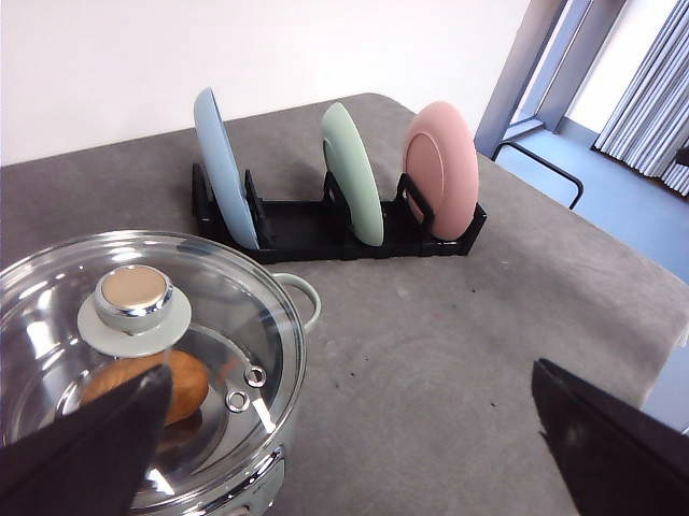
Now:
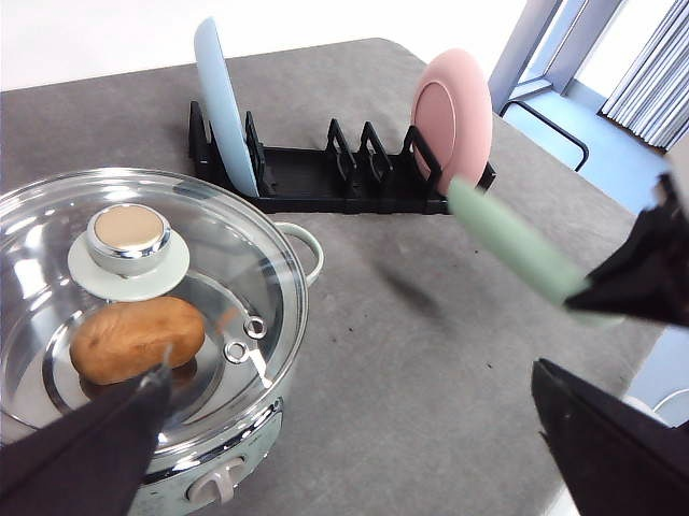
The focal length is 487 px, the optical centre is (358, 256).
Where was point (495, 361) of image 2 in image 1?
[498, 399]
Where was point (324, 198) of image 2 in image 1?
[322, 247]
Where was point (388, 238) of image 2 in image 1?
[386, 281]
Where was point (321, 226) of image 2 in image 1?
[320, 273]
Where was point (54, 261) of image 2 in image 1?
[64, 322]
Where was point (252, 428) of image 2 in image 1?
[256, 476]
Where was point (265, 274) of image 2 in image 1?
[265, 324]
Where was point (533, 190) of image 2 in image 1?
[526, 228]
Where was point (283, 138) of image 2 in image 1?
[282, 191]
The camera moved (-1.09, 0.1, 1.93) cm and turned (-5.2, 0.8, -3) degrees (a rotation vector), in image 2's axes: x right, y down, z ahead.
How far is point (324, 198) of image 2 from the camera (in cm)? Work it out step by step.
In image 1: (322, 247)
Lens distortion: small
Without the rotation = (322, 247) rotated by (5.2, -0.8, 3) degrees = (317, 201)
Shift in x = 317 - 324 = -7 px, too small to triangulate
Estimated depth ≈ 65.0 cm
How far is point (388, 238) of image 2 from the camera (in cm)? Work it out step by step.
In image 1: (386, 281)
Lens distortion: small
Without the rotation = (386, 281) rotated by (5.2, -0.8, 3) degrees = (379, 238)
Shift in x = 379 - 388 = -9 px, too small to triangulate
Estimated depth ≈ 66.2 cm
